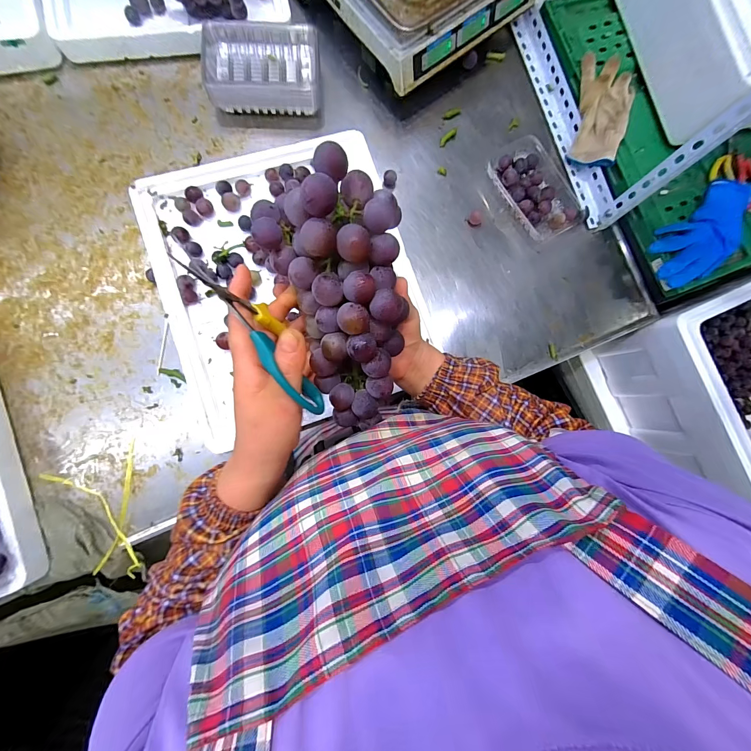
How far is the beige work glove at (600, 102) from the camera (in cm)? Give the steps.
Edge pixels: (614, 55), (597, 166)
Actual size ≈ 20.3 cm
Apparent size = √((614 − 597)² + (166 − 55)²) = 112 px
Focal length ≈ 320 px
Depth = focal length × actual size ÷ apparent size = 320 × 20.3 ÷ 112 = 58.0 cm
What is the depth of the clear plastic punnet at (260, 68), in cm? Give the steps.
Edge pixels: (201, 68), (319, 68)
Actual size ≈ 20.1 cm
Apparent size = 319 − 201 = 118 px
Depth = focal length × actual size ÷ apparent size = 320 × 20.1 ÷ 118 = 54.5 cm
